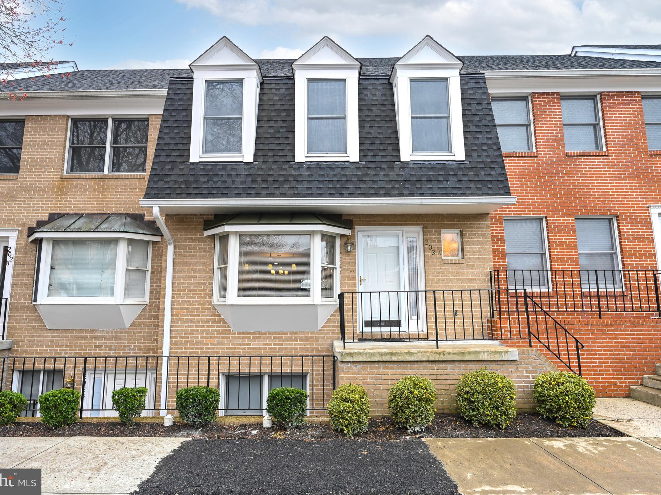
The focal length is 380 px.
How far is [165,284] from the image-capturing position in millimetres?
7765

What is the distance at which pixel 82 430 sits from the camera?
5709 millimetres

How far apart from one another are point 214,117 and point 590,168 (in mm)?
8480

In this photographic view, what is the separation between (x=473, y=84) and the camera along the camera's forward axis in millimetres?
8388

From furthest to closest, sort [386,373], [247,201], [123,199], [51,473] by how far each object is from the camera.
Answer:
1. [123,199]
2. [247,201]
3. [386,373]
4. [51,473]

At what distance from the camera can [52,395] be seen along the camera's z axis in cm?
570

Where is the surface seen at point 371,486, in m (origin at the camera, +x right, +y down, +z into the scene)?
(0.41, 2.42, 3.88)

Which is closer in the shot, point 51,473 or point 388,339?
point 51,473

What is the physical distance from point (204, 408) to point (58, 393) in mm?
2178

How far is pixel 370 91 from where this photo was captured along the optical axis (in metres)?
8.33

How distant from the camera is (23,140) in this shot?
8.92m

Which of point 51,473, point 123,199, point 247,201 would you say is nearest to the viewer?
point 51,473

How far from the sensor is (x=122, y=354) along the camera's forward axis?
8.02m

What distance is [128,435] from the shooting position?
17.9ft

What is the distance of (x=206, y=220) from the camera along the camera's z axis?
7878 millimetres

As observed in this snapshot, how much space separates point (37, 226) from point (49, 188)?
35.3 inches

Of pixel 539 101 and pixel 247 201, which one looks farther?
pixel 539 101

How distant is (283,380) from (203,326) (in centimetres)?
195

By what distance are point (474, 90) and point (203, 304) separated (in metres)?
7.32

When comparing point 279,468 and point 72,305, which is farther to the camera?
point 72,305

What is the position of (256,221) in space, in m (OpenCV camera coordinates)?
(-1.41, -0.51, 7.33)

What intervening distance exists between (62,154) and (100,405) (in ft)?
18.6

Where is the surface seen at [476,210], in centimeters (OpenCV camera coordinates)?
(293, -74, 766)
